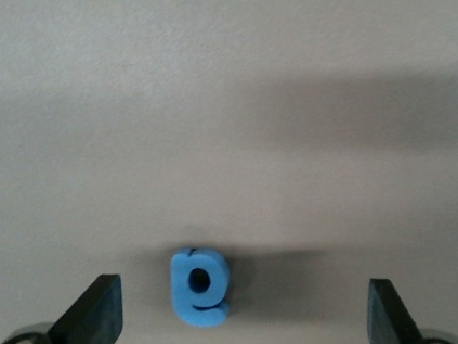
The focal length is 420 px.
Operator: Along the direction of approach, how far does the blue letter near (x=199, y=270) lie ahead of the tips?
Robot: approximately 1.7 centimeters
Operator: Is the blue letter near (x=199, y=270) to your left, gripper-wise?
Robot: yes
